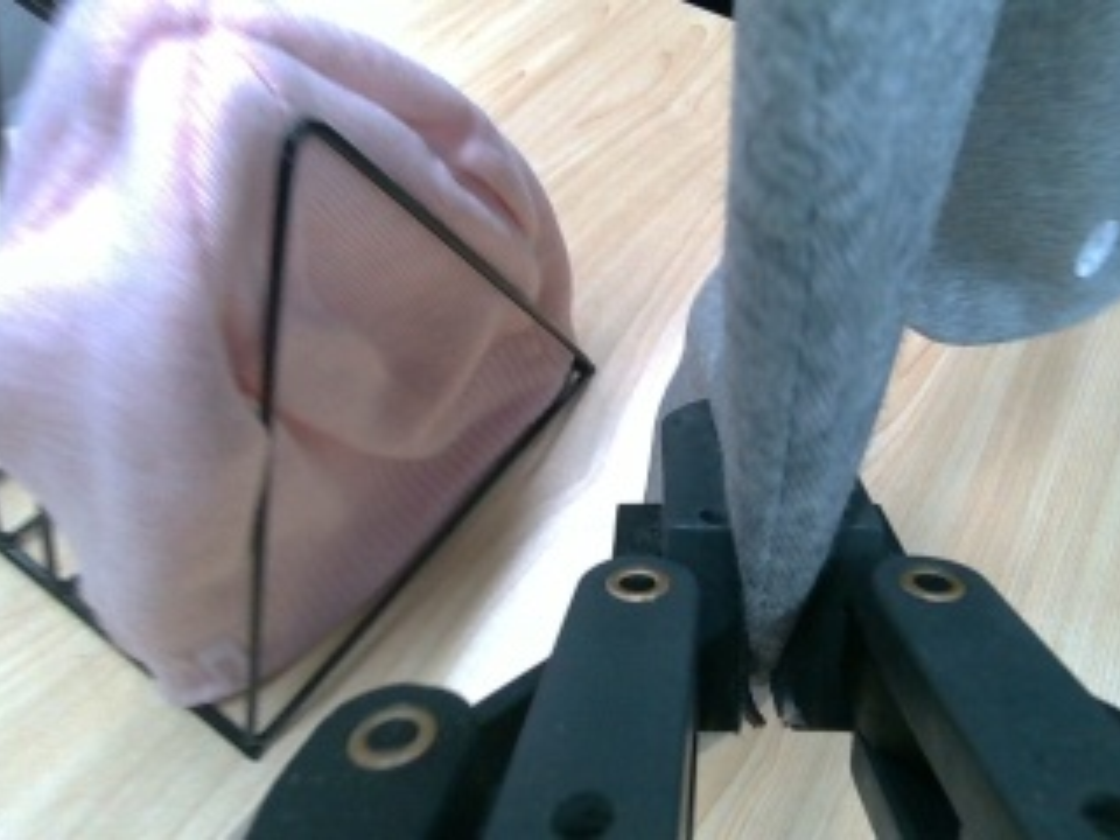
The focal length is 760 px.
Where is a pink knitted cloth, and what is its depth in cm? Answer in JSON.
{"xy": [92, 351], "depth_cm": 14.2}
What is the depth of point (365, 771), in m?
0.054
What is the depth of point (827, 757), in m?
0.258
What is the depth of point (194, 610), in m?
0.200
